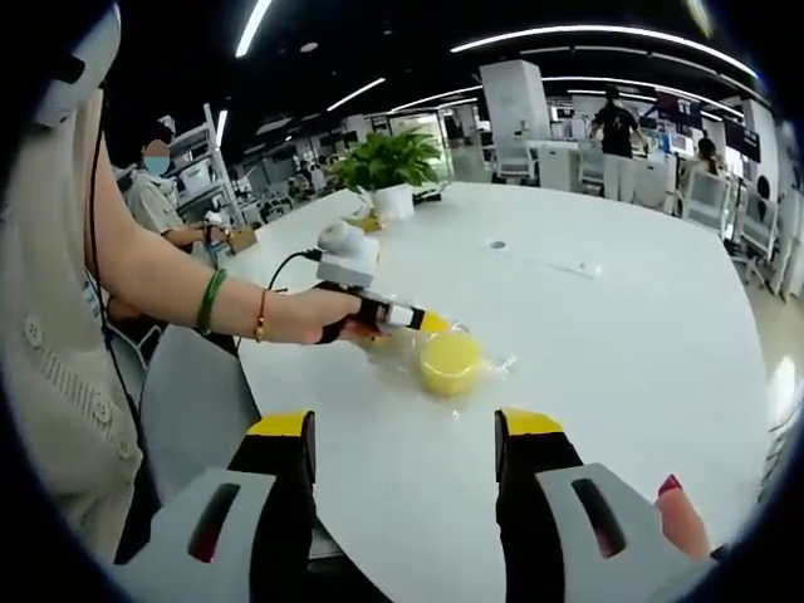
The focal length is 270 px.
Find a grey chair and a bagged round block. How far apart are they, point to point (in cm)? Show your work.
Grey chair: pixel (190, 391), depth: about 28.9 cm
Bagged round block: pixel (449, 362), depth: about 31.2 cm
Offset across the image: about 38.7 cm
Depth offset = 31.2 - 28.9 = 2.3 cm
Straight-line distance = sqrt(offset across the image^2 + depth offset^2) = sqrt(38.7^2 + 2.3^2) = 38.8 cm
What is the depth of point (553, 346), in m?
0.33
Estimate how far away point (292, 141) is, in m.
4.78
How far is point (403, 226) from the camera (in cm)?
85.9
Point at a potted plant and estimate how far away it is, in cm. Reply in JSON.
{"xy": [390, 165], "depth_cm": 78.9}
